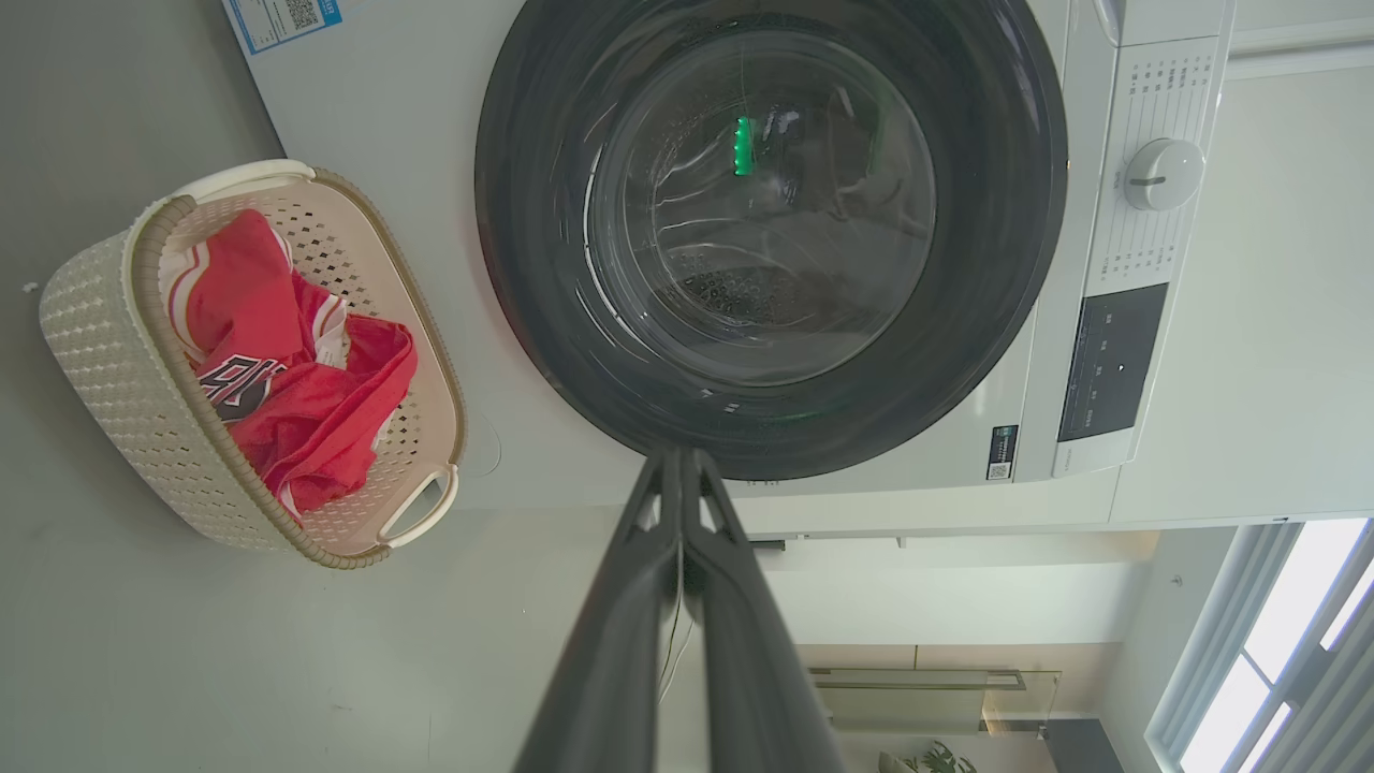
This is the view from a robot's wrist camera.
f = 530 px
**Question:** Could you figure out which of the basket and the dial is farther away?
1. the dial
2. the basket
**Answer:** 1.

**Question:** Using depth, how far is the basket at (107, 329) from the dial at (1166, 168)?
1. 751 millimeters
2. 1151 millimeters
3. 489 millimeters
**Answer:** 1.

**Question:** How wide must the gripper open to fit around the dial?
1. 6 millimeters
2. 12 millimeters
3. 58 millimeters
4. 27 millimeters
**Answer:** 3.

